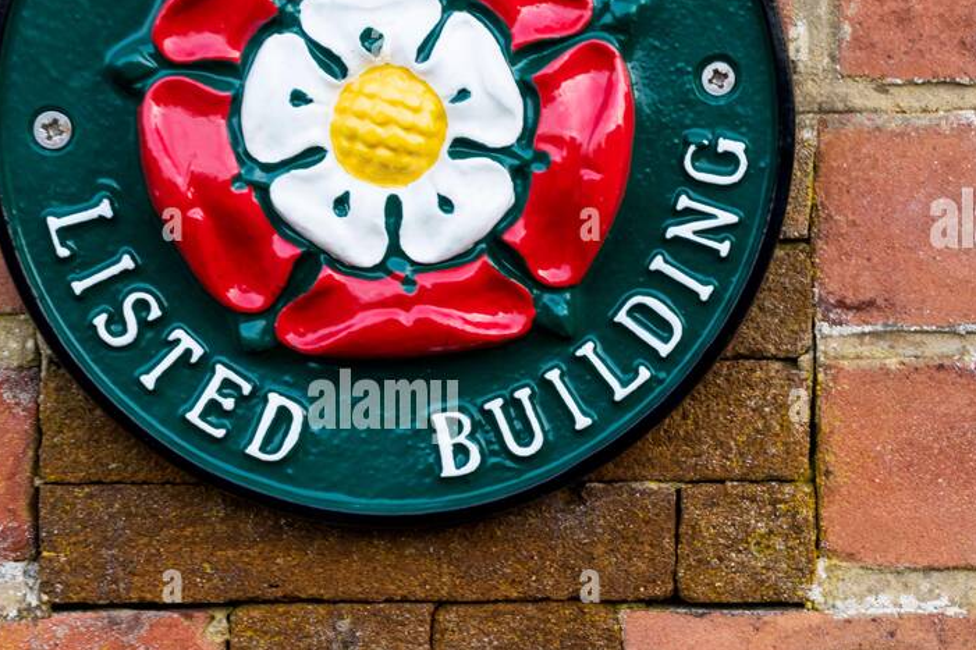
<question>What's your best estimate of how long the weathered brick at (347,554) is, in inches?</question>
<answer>8</answer>
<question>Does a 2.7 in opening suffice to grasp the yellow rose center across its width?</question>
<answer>yep</answer>
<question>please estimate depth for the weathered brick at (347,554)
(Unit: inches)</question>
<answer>26</answer>
